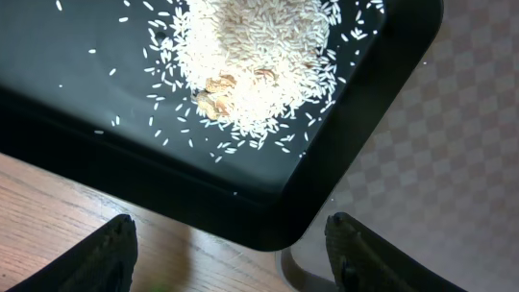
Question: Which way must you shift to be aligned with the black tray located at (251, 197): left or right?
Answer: right

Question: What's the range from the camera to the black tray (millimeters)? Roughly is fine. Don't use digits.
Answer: two hundred thirty-eight millimetres

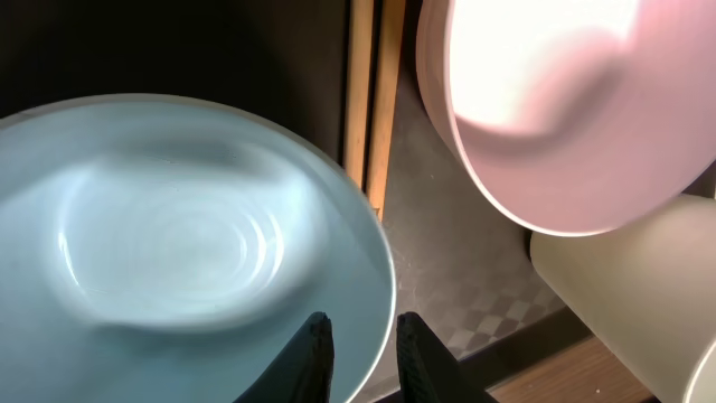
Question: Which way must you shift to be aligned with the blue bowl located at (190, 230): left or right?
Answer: left

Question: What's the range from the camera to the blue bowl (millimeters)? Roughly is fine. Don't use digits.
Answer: one hundred twenty-nine millimetres

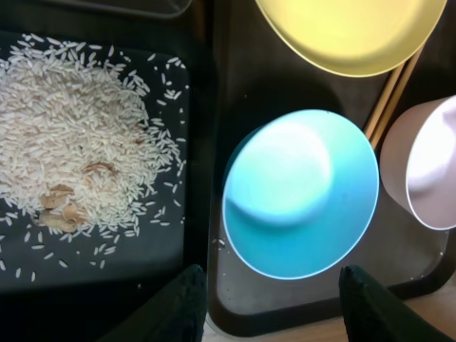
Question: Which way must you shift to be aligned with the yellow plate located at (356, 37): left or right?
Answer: right

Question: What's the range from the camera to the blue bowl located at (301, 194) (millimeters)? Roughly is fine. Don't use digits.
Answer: two hundred fifty-eight millimetres

